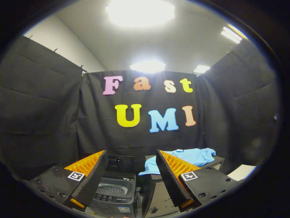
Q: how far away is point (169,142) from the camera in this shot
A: Approximately 1106 millimetres.
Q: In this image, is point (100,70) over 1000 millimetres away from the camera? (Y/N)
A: Y.
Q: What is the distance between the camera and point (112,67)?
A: Approximately 3063 millimetres.
